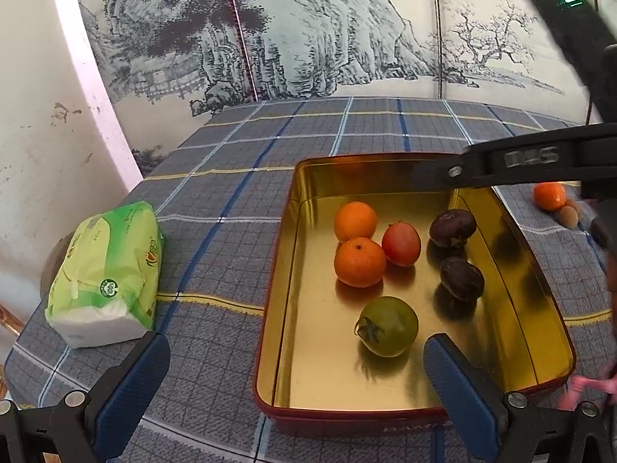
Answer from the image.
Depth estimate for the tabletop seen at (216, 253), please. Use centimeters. I'd say 28.3 cm.
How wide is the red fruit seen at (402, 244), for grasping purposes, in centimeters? I'd say 3.3 cm.
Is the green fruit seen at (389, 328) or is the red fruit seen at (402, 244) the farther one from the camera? I think the red fruit.
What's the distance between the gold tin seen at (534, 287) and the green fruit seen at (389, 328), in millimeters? Roughly 108 mm in a straight line.
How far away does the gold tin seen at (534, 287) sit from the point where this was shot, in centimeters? 15.4 cm, roughly.
